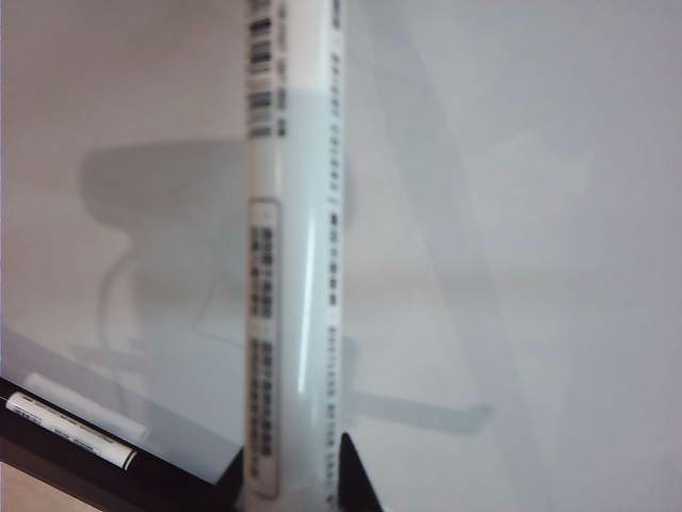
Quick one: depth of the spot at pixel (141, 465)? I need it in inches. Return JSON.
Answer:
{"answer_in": 15.0}
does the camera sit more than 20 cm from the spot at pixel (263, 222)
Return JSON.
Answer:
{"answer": false}
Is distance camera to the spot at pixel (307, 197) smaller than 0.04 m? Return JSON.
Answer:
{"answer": false}
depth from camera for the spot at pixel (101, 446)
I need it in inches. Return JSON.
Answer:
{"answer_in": 14.9}
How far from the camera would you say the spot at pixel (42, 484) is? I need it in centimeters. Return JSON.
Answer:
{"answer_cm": 37.6}
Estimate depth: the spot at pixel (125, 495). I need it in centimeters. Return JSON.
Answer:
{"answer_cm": 37.9}
